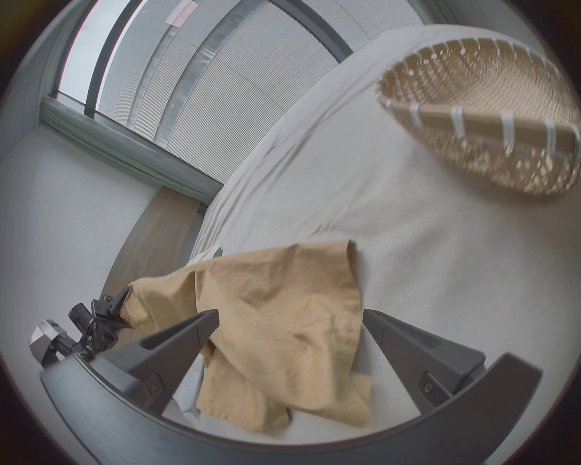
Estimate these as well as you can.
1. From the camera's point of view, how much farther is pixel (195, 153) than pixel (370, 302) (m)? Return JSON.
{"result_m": 0.987}
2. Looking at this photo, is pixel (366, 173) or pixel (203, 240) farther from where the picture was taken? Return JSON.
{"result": "pixel (203, 240)"}
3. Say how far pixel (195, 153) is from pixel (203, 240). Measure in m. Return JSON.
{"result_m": 0.808}
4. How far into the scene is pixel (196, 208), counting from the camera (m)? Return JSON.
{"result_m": 1.271}
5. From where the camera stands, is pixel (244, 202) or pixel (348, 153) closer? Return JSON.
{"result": "pixel (348, 153)"}
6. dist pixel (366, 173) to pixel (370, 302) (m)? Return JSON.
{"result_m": 0.161}
